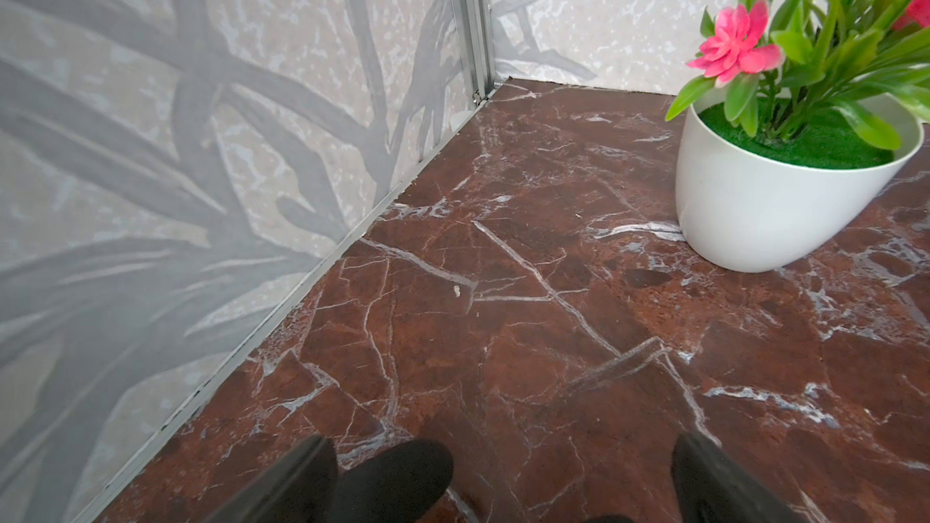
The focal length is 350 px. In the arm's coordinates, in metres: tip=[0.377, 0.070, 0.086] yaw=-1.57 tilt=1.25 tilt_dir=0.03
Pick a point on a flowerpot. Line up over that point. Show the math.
Flowerpot: pixel (759, 209)
Where the gripper would land: (519, 516)
Error right in the picture ~ 0.124 m
Error up in the picture ~ 0.103 m
Picture right, in the arm's axes = (cos(yaw), sin(yaw)) = (cos(-1.57), sin(-1.57)) = (0.001, -1.000)
Picture up, in the arm's axes = (-sin(yaw), cos(yaw)) = (1.000, 0.001)
Move = error right * picture right + error up * picture up = 0.124 * (0.001, -1.000) + 0.103 * (1.000, 0.001) = (0.103, -0.124) m
Goal = tip + move = (0.377, 0.070) + (0.103, -0.124) = (0.480, -0.054) m
Distance to move = sqrt(0.103**2 + (-0.124)**2) = 0.161 m
Lined up before moving (within 0.02 m)? 0.161 >= 0.02, so no
